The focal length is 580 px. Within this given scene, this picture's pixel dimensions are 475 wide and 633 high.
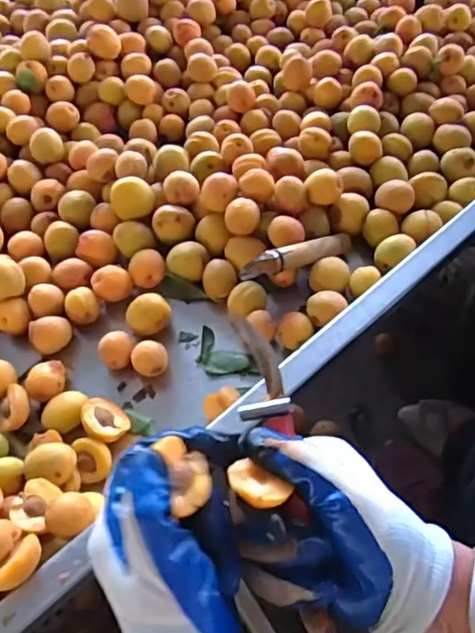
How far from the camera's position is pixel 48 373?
54.9 cm

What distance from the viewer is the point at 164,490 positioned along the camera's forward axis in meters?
0.302

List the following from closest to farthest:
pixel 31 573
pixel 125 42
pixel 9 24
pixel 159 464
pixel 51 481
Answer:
pixel 159 464 < pixel 31 573 < pixel 51 481 < pixel 125 42 < pixel 9 24

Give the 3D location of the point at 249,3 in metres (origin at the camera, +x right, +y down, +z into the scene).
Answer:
(0.018, -0.473, 0.860)

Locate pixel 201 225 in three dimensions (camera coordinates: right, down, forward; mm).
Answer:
(-38, -98, 623)

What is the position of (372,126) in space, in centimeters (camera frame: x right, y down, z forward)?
(15.7, -22.0, 65.8)

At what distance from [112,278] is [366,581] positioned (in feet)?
1.244

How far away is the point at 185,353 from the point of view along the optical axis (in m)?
0.578

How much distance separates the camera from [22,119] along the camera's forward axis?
709mm

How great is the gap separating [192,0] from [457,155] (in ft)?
1.517

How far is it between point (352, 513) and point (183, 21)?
717 mm

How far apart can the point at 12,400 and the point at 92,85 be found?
437 mm

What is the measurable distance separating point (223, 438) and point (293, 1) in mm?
784

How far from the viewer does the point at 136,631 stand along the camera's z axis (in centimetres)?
29.6

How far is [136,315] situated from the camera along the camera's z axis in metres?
0.571

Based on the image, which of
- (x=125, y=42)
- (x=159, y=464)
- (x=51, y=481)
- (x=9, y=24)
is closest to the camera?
(x=159, y=464)

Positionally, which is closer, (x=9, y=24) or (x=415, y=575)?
(x=415, y=575)

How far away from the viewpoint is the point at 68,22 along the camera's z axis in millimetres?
824

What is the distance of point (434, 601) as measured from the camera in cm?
31.6

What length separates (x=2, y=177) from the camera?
680 millimetres

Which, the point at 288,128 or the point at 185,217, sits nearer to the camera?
the point at 185,217

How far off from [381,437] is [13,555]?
601mm

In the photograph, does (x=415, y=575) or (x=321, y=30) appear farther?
(x=321, y=30)
